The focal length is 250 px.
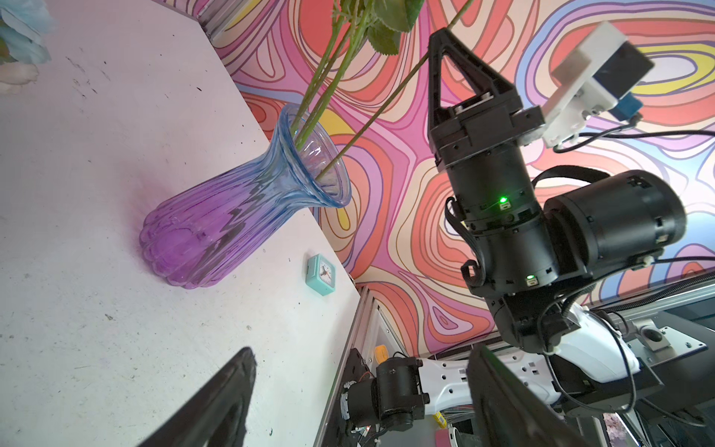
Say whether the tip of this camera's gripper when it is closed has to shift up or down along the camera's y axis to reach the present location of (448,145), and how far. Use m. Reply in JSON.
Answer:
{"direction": "up", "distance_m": 0.099}

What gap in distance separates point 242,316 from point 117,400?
14.0cm

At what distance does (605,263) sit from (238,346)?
1.263 ft

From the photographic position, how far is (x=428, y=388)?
38.0 cm

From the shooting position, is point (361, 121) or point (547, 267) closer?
point (547, 267)

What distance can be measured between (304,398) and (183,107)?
0.473 meters

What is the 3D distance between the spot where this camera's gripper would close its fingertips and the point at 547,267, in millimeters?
172

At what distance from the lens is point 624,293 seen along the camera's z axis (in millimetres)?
603

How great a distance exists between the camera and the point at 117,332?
22.9cm

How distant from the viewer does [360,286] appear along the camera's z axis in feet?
2.416

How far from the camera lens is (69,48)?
294 millimetres

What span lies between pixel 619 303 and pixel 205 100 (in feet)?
3.292

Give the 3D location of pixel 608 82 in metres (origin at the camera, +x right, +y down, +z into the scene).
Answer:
(0.172, -0.089, 0.172)

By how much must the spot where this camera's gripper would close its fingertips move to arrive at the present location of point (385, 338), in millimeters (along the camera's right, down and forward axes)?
(71, 256, 596)

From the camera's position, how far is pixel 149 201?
11.83 inches

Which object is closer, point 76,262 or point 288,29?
point 76,262

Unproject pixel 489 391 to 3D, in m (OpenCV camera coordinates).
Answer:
(0.041, 0.051, 0.079)

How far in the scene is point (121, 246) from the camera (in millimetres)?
259

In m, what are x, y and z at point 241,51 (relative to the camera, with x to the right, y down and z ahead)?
(-0.290, -0.385, 0.610)

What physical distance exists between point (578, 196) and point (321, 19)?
594 millimetres

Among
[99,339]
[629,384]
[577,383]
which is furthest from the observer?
[577,383]

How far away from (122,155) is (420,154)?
1.709ft

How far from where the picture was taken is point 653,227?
6.72 inches

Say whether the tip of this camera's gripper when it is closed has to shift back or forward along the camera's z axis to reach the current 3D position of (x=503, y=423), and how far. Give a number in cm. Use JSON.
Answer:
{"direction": "back", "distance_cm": 2.0}

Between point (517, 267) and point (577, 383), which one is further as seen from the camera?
point (577, 383)

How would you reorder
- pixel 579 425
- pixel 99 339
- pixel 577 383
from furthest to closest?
pixel 579 425, pixel 577 383, pixel 99 339

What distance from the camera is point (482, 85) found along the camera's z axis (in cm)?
19.9
